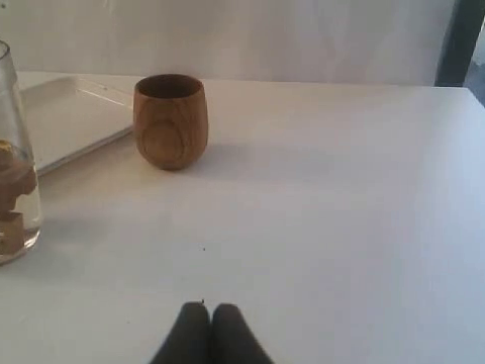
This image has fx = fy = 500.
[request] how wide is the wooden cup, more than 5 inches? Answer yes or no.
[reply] no
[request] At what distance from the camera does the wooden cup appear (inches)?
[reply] 18 inches
